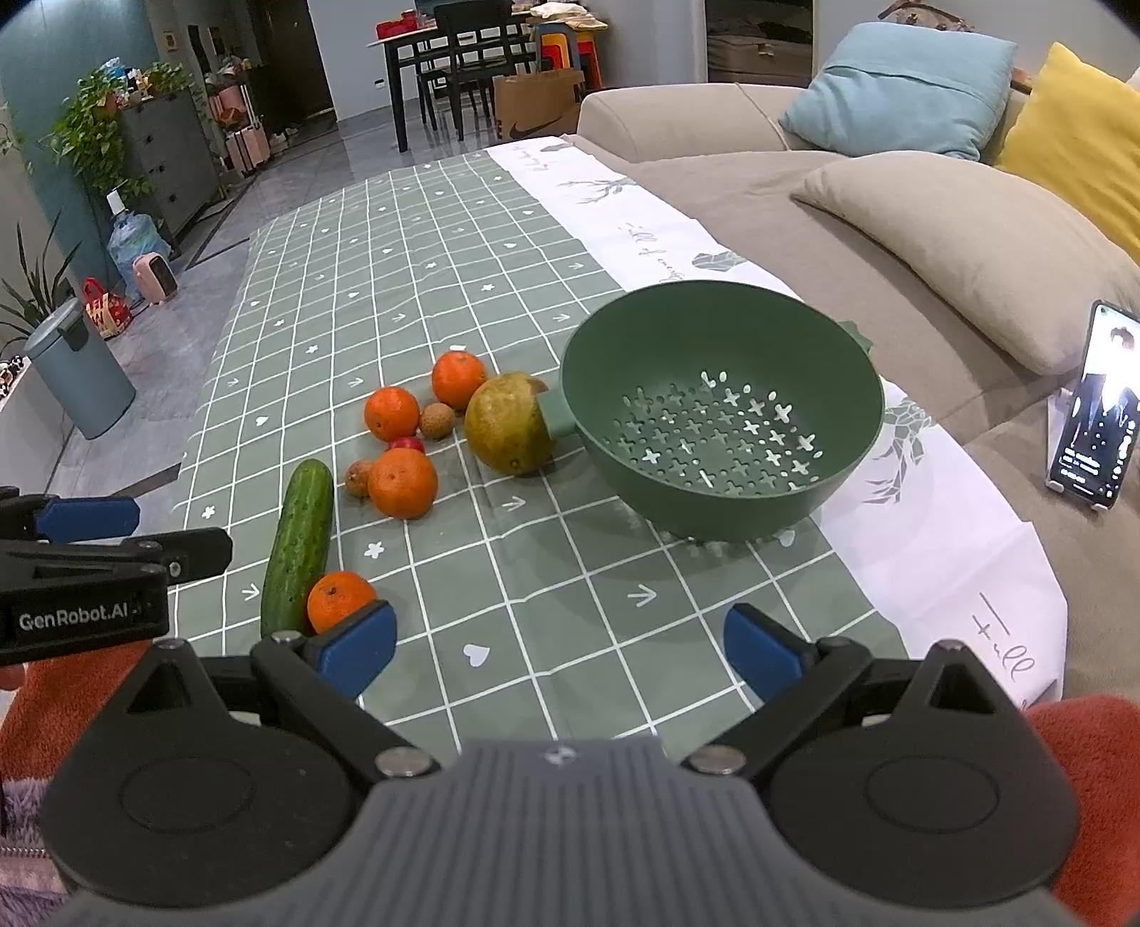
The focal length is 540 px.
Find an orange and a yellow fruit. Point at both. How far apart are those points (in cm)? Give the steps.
Orange: at (401, 480), depth ≈ 32.4 cm
Yellow fruit: at (504, 426), depth ≈ 32.5 cm
Difference in the image plane ≈ 7.3 cm
Depth difference = 32.5 - 32.4 = 0.1 cm
Total distance = √(difference in the image plane² + depth difference²) = √(7.3² + 0.1²) = 7.3 cm
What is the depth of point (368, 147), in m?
2.88
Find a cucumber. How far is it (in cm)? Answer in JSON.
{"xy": [298, 555], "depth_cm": 29.8}
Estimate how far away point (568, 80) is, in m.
2.05
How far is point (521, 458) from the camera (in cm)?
33.3
